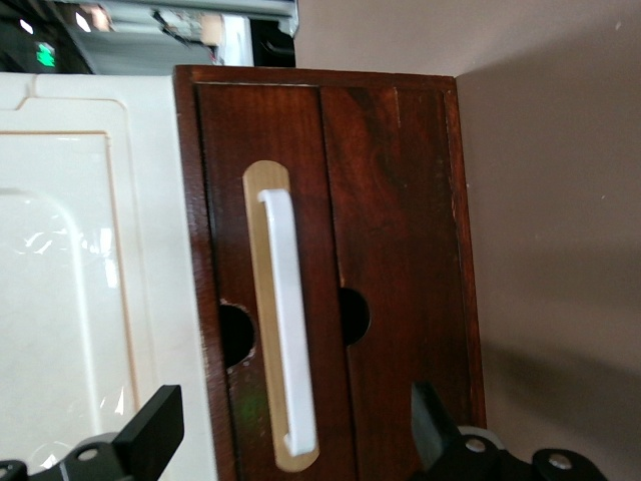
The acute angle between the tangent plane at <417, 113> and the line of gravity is 0 deg.
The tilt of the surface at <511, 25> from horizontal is 0 deg.
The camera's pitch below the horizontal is 17 deg.
